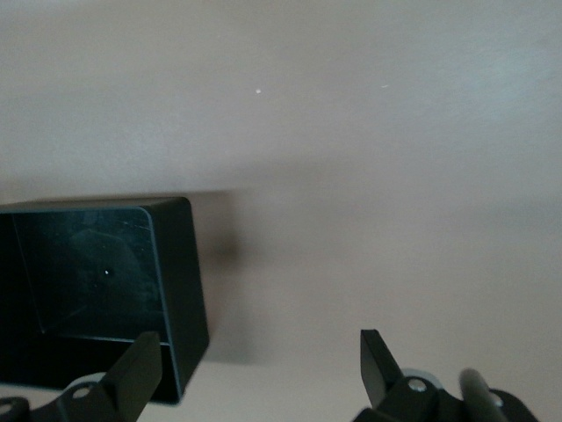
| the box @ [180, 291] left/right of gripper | left |
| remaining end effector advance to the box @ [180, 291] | 22.0 centimetres |
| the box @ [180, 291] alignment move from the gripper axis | left by 10.5 centimetres and down by 5.6 centimetres |
